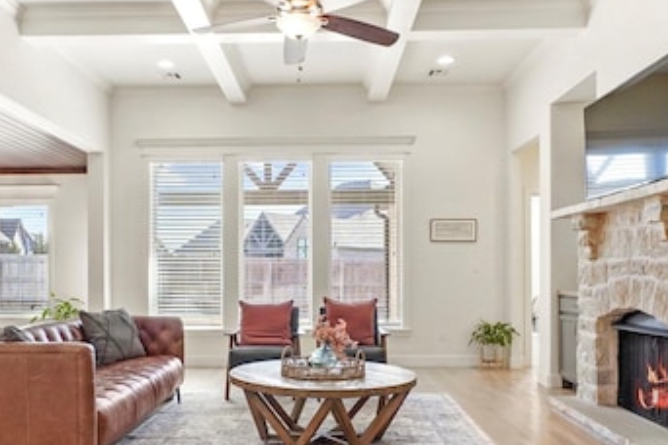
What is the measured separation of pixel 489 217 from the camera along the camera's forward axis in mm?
7584

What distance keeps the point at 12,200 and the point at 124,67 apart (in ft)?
10.5

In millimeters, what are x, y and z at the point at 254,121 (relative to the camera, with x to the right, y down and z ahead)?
(-919, -1143, 7650)

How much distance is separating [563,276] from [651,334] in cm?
180

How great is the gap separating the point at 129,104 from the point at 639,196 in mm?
5723

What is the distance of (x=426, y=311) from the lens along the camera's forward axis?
7.49 m

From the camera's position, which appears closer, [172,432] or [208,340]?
[172,432]

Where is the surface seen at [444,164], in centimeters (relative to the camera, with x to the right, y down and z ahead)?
(125, -64, 763)

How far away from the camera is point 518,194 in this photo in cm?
748

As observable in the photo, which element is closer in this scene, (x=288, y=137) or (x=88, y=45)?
(x=88, y=45)

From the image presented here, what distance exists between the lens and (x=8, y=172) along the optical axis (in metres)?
8.84

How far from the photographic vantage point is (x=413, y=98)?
7.69 m

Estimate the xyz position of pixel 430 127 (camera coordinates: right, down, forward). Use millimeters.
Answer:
(1094, -1064, 7656)

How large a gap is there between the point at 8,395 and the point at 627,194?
11.8 feet

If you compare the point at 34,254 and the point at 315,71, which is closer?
the point at 315,71

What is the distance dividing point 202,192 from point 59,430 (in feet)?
15.6

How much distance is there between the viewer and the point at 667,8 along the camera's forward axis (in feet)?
13.8

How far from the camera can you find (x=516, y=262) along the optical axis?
7.42 metres

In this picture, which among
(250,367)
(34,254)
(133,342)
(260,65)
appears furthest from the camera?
(34,254)

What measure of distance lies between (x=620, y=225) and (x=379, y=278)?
3.40 metres

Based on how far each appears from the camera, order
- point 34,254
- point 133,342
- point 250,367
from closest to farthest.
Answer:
point 250,367 < point 133,342 < point 34,254

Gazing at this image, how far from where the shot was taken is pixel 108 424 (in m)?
3.41

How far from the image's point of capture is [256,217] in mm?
7663
